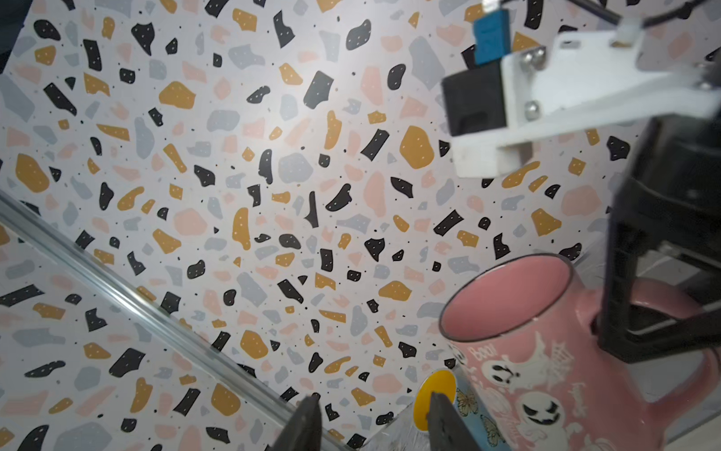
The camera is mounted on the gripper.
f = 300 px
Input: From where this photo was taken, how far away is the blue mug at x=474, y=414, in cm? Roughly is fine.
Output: That's 36 cm.
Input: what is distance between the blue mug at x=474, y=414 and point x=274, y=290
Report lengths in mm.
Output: Best guess: 416 mm.
